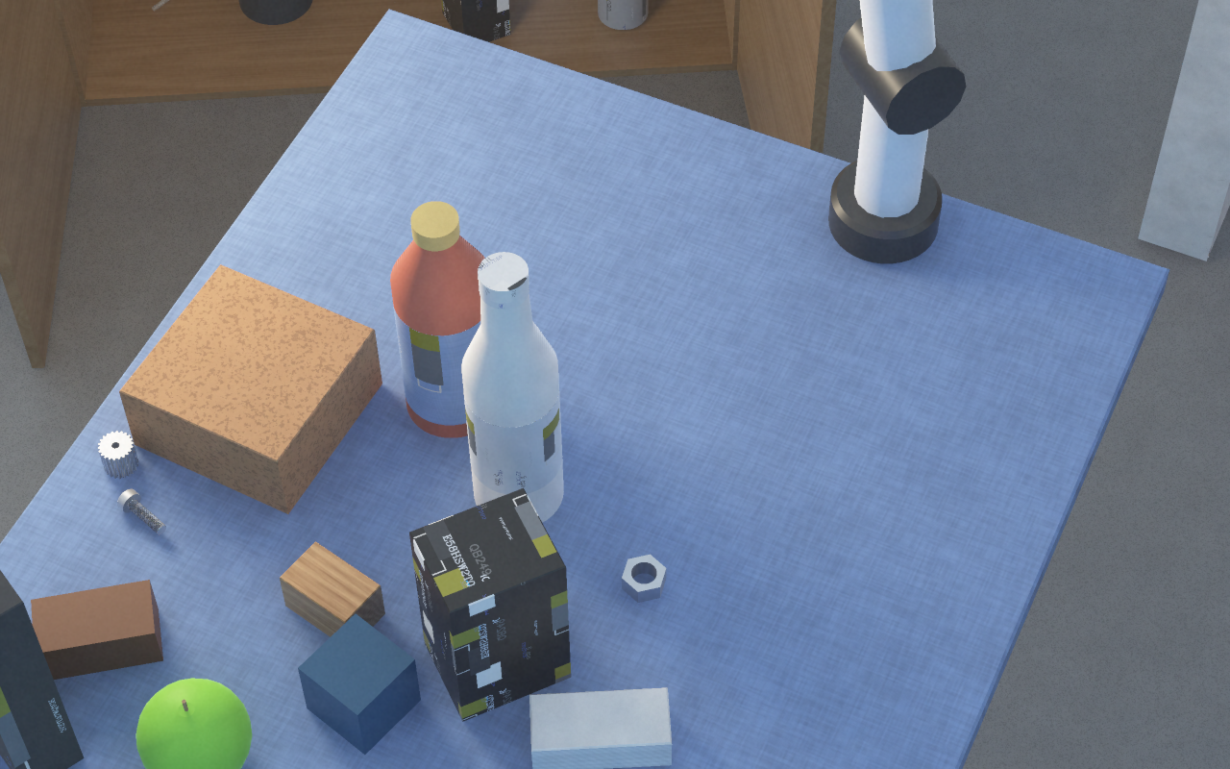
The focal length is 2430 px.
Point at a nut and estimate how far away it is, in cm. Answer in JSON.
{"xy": [644, 567], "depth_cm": 157.6}
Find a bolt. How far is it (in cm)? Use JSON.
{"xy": [135, 506], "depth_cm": 160.4}
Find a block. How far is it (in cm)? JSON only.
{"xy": [98, 629], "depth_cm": 152.0}
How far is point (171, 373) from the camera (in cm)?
160.4
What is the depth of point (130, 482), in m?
1.628
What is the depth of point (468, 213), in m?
1.766
